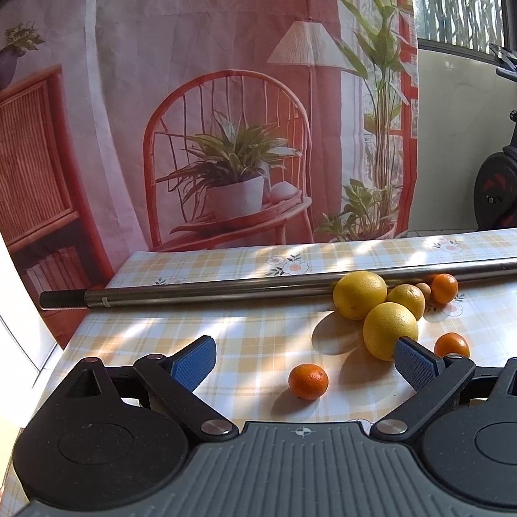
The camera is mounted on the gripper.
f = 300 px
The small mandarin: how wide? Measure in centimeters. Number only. 3.5
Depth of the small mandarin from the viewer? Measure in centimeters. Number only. 23.6
